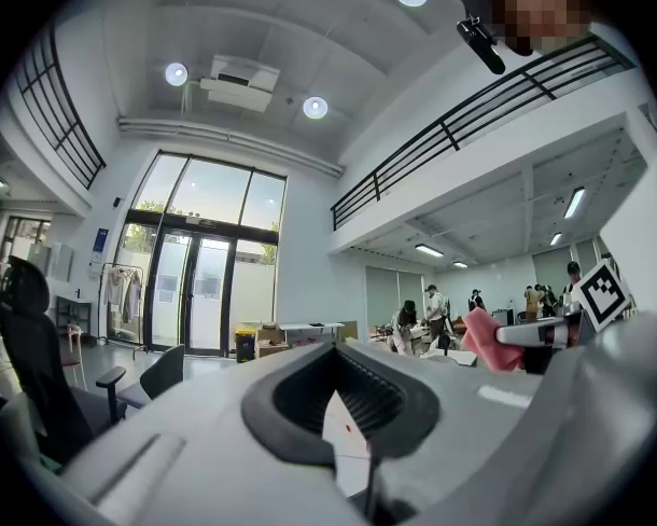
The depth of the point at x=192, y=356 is two hundred fourteen centimetres.
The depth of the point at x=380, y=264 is four hundred forty-seven centimetres.
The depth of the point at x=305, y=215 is three hundred sixty-three centimetres.
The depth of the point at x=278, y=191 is three hundred sixty-seven centimetres.
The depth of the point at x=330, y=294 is three hundred forty-nine centimetres.
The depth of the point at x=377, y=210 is two hundred forty-five centimetres.
